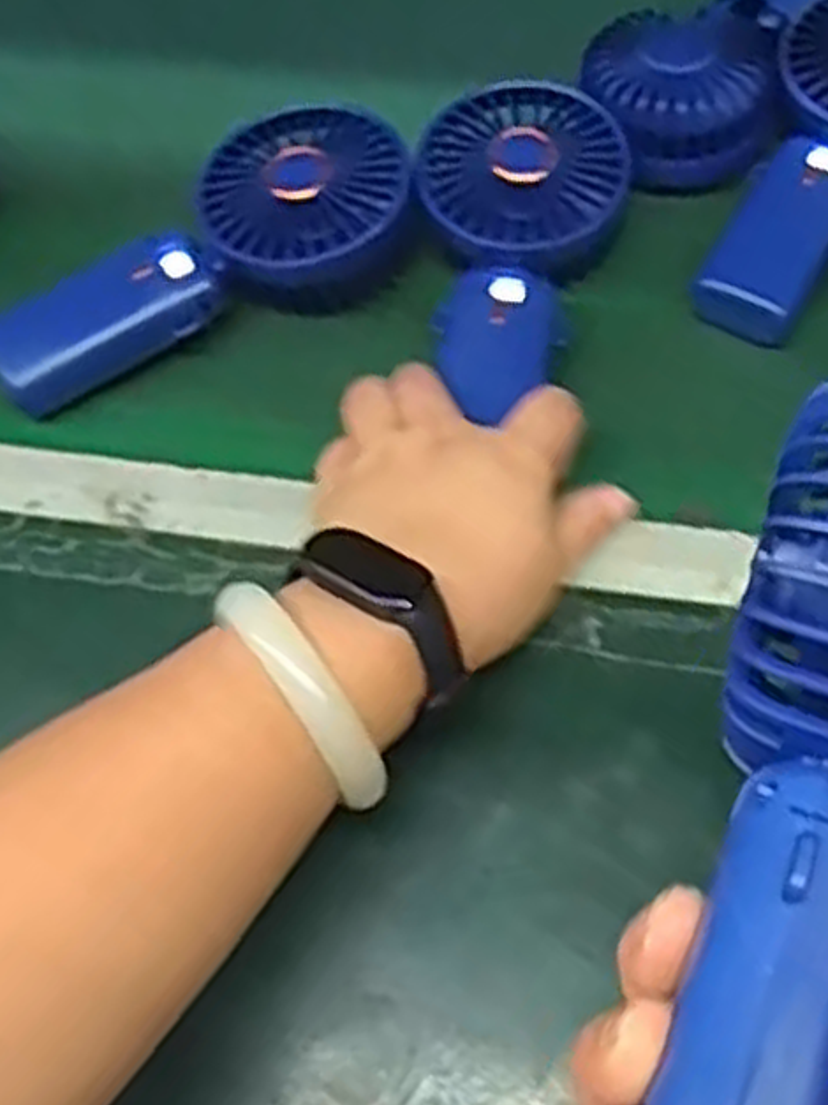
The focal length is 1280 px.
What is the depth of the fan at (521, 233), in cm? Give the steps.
Edge pixels: (459, 97), (496, 424)
Physical size ≈ 13.3 cm
Size in pixels = √((496 - 459)² + (424 - 97)²) = 329 px
Distance = focal length × physical size / size in pixels = 1280 × 13.3 / 329 = 51.7 cm
